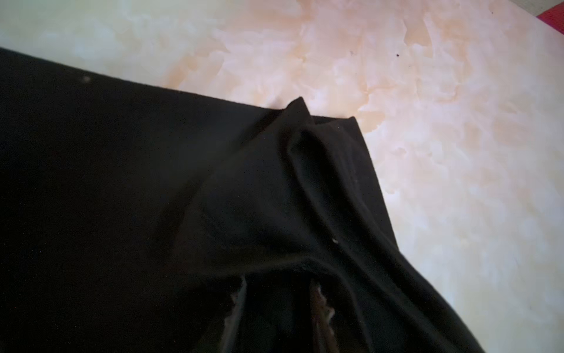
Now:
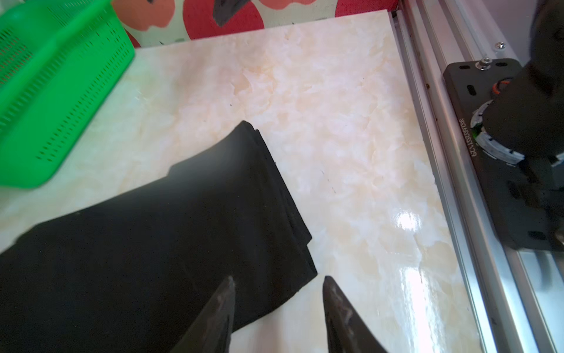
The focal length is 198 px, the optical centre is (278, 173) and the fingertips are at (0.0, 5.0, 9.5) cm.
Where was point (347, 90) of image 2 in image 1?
[561, 151]
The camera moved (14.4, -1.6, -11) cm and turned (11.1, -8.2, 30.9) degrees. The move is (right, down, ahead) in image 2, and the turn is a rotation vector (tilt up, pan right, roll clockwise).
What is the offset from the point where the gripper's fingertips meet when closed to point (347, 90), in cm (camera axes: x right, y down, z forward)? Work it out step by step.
Match in image 1: (561, 151)
Lens distortion: small
With the camera's turn undone = (561, 151) rotated by (-11.1, 8.2, -30.9) degrees = (582, 16)
Parallax in x = 582 − 347 = 235 px
Pixels from centre = 582 − 278 = 304 px
Depth = (focal length × move right − pixels from centre × move ahead) / parallax = (198 × 14.4 − 304 × (-11)) / 235 = (2851.2 − (-3344)) / 235 = 6195.2 / 235 = 26.4 cm
Right of the camera ≈ 9.2 cm
Down from the camera ≈ -10.3 cm
From the fingertips = (right, down, depth) − fingertips = (9.2, -10.3, 26.4) − (0.0, 5.0, 9.5) = (9.2, -15.3, 16.9) cm
Between the fingers? no
